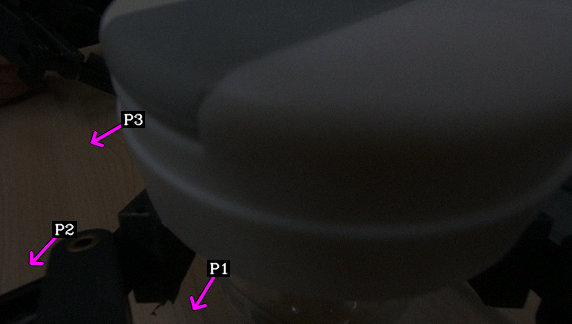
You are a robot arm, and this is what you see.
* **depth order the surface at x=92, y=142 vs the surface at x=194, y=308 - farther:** the surface at x=92, y=142
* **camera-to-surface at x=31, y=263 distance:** 0.144 m
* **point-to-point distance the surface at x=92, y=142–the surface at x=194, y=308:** 0.152 m
